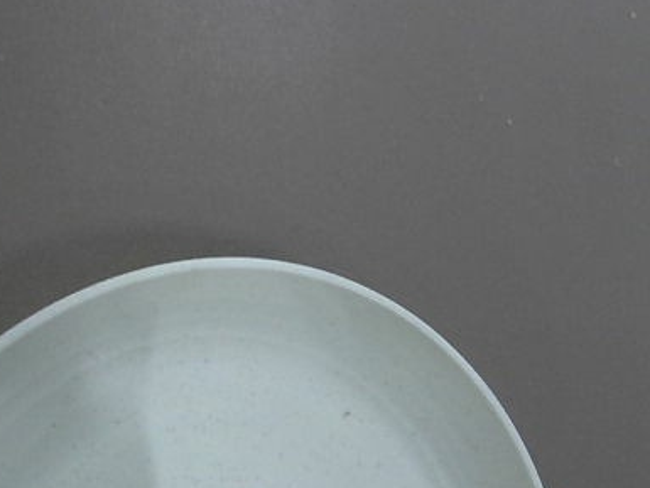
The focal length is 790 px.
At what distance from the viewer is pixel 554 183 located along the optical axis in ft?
0.985

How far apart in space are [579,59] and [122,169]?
0.627 ft

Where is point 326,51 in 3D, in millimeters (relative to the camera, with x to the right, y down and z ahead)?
(0, -65, 265)

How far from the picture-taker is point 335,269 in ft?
0.826

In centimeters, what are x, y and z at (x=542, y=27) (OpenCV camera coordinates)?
(8.4, -8.4, 31.2)

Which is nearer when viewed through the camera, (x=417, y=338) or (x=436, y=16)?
(x=417, y=338)

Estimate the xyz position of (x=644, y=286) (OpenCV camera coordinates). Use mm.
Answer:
(122, 16, 311)

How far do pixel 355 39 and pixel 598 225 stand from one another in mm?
118

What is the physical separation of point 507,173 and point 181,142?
123 mm

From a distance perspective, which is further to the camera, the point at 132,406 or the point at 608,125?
the point at 608,125

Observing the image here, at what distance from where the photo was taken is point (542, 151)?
300 millimetres

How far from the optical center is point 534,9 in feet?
1.022

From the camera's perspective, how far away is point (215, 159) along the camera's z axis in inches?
9.43

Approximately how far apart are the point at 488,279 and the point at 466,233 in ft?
0.058

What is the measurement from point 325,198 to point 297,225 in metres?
0.014

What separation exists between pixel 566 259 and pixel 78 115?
18.1 centimetres

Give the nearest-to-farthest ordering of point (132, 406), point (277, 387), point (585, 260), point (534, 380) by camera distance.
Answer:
point (132, 406), point (277, 387), point (534, 380), point (585, 260)

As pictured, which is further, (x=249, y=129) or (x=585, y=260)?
(x=585, y=260)

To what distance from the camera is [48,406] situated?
19.6 cm

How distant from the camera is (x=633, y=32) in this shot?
334mm

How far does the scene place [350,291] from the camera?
0.746ft

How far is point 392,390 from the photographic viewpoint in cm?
24.1

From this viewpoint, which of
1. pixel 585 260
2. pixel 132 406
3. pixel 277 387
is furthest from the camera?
pixel 585 260
